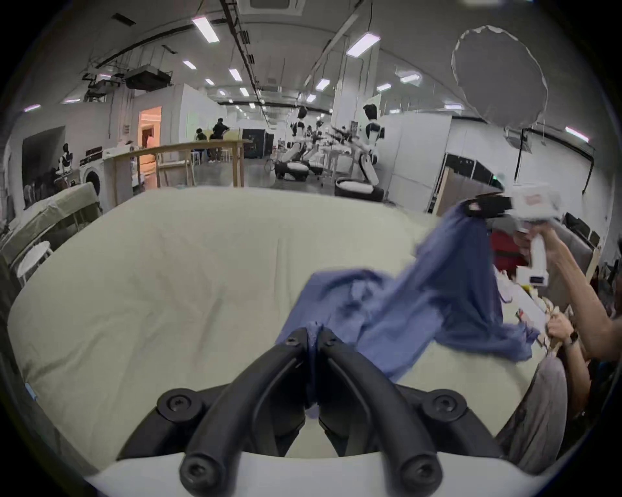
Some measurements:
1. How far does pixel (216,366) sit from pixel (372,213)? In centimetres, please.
86.2 centimetres
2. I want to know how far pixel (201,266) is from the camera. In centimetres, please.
34.2 centimetres
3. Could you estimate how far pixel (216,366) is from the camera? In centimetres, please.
18.1 centimetres
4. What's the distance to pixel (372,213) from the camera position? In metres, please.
0.862 metres
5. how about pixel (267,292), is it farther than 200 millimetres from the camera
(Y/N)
Y
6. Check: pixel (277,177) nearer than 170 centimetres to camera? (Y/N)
N
